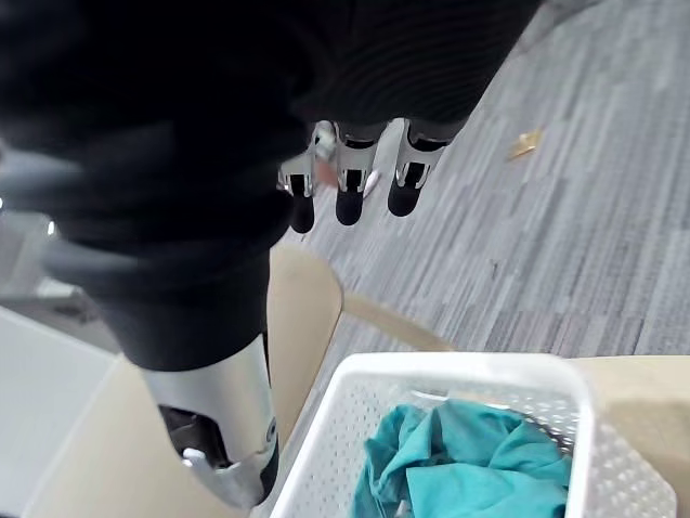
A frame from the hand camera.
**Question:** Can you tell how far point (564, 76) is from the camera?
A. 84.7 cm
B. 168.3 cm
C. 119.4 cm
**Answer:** C

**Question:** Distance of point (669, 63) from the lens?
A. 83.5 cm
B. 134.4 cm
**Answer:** A

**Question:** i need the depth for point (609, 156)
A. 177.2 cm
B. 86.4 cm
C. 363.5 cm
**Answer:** B

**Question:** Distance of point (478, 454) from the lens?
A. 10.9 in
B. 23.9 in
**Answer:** A

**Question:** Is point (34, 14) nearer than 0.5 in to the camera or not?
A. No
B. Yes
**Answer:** A

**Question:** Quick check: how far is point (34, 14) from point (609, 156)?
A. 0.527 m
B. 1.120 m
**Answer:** B

